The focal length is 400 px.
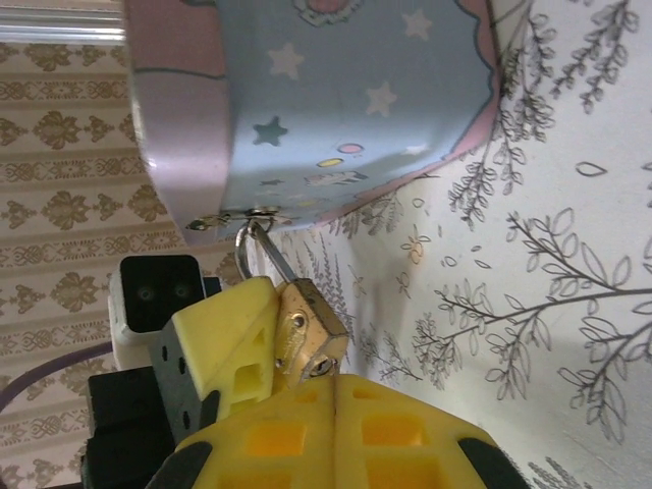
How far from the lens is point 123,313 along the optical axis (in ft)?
0.616

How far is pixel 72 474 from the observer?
650 mm

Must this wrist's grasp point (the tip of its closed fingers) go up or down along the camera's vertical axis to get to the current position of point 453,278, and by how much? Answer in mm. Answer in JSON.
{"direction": "up", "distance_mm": 26}

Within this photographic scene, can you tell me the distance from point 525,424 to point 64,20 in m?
0.873

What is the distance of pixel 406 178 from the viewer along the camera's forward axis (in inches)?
4.92

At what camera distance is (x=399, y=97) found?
3.15 inches

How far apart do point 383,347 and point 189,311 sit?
8.3cm

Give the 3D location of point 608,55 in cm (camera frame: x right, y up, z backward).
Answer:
(4.7, 3.2, -6.6)

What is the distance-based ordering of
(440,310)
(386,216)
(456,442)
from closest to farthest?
1. (456,442)
2. (440,310)
3. (386,216)

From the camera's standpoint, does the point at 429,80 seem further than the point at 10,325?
No

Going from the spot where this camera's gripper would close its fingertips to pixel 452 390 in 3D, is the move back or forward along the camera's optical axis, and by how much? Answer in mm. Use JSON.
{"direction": "forward", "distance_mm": 31}

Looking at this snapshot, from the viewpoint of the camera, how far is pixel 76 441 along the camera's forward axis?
657mm

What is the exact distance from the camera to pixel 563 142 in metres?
0.076

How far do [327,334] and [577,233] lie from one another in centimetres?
6.6

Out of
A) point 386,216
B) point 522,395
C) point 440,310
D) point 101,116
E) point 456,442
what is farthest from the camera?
point 101,116

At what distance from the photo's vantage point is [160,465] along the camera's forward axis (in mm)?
149

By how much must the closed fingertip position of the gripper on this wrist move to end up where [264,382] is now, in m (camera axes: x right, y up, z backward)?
(-0.023, -0.011, -0.040)

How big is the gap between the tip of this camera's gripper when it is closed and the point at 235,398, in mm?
49

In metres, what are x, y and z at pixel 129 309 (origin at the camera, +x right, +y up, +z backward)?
(-0.095, -0.031, -0.189)

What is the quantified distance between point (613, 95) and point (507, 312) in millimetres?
52

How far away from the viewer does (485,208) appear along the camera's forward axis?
0.099 metres

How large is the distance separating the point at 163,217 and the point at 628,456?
74.8 cm

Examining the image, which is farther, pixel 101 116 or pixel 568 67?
pixel 101 116

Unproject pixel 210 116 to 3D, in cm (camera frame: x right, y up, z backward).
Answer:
(-2.1, 2.3, -7.0)

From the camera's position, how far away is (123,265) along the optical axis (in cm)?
19.7

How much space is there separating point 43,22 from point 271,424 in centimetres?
85.7
